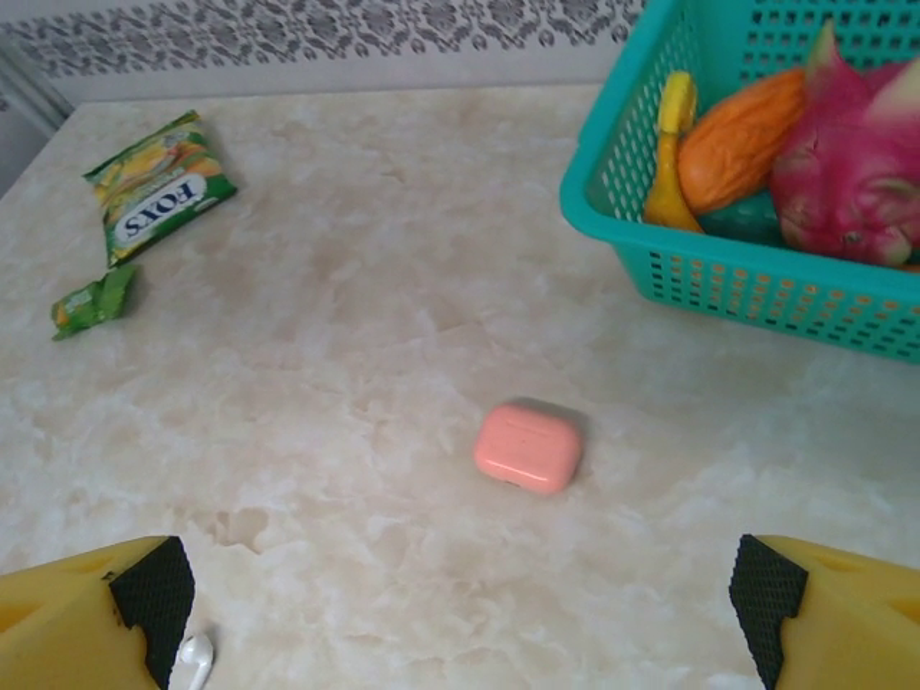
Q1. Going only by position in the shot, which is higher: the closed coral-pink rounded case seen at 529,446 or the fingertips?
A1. In the shot, the closed coral-pink rounded case seen at 529,446 appears higher than the fingertips.

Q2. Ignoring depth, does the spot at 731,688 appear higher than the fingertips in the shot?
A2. No.

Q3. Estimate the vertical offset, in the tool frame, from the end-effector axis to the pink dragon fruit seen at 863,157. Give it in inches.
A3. In the gripper's own frame, the vertical correction needed to align with the pink dragon fruit seen at 863,157 is 1.5 inches up.

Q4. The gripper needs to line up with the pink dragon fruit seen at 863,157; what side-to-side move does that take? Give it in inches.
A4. Best guess: 7.7 inches right.

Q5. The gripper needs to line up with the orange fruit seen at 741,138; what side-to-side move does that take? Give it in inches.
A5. Best guess: 6.7 inches right.

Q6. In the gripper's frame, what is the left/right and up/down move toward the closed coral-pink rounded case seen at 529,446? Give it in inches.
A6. The gripper should go 1.5 inches right and 4.5 inches down.

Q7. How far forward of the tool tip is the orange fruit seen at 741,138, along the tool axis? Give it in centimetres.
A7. Still 29.2 centimetres.

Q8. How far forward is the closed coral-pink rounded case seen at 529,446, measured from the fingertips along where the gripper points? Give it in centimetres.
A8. 19.5 centimetres forward.

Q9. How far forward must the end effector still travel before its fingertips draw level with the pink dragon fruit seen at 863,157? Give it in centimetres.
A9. 21.7 centimetres ahead.

